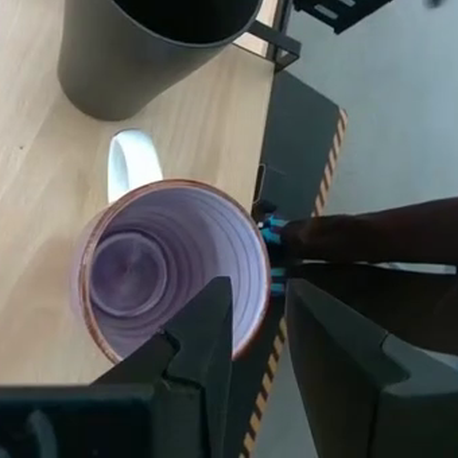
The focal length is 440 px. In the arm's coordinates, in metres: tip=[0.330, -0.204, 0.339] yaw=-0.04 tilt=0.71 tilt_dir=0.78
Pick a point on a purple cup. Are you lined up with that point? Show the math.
Purple cup: at (173, 237)
Where the gripper would land if lowered vertically: (91, 290)
Offset right in the picture ≈ 0.041 m
Offset up in the picture ≈ 0.032 m
Picture right, in the arm's axes = (cos(yaw), sin(yaw)) = (cos(-0.04), sin(-0.04)) = (0.999, -0.040)
Picture up, in the arm's axes = (-sin(yaw), cos(yaw)) = (0.040, 0.999)
Move = offset right × picture right + offset up × picture up = 0.041 × (0.999, -0.040) + 0.032 × (0.040, 0.999) = (0.042, 0.030) m
New position = tip + move = (0.330, -0.204) + (0.042, 0.030) = (0.372, -0.174) m
Length of the move = √(0.042² + 0.030²) = 0.052 m
Lined up (within 0.02 m)? 0.052 ≥ 0.02, so no
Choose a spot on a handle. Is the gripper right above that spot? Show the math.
Handle: at (134, 170)
Where the gripper would land if lowered vertically: (91, 290)
Offset right in the picture ≈ -0.002 m
Offset up in the picture ≈ 0.055 m
Picture right, in the arm's axes = (cos(yaw), sin(yaw)) = (cos(-0.04), sin(-0.04)) = (0.999, -0.040)
Picture up, in the arm's axes = (-sin(yaw), cos(yaw)) = (0.040, 0.999)
Move = offset right × picture right + offset up × picture up = -0.002 × (0.999, -0.040) + 0.055 × (0.040, 0.999) = (0.000, 0.055) m
New position = tip + move = (0.330, -0.204) + (0.000, 0.055) = (0.330, -0.149) m
Length of the move = √(0.000² + 0.055²) = 0.055 m
Lined up (within 0.02 m)? 0.055 ≥ 0.02, so no
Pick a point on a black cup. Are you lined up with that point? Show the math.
Black cup: at (209, 2)
Where the gripper would land if lowered vertically: (91, 290)
Offset right in the picture ≈ 0.027 m
Offset up in the picture ≈ 0.137 m
Picture right, in the arm's axes = (cos(yaw), sin(yaw)) = (cos(-0.04), sin(-0.04)) = (0.999, -0.040)
Picture up, in the arm's axes = (-sin(yaw), cos(yaw)) = (0.040, 0.999)
Move = offset right × picture right + offset up × picture up = 0.027 × (0.999, -0.040) + 0.137 × (0.040, 0.999) = (0.032, 0.136) m
New position = tip + move = (0.330, -0.204) + (0.032, 0.136) = (0.362, -0.068) m
Length of the move = √(0.032² + 0.136²) = 0.140 m
Lined up (within 0.02 m)? 0.140 ≥ 0.02, so no
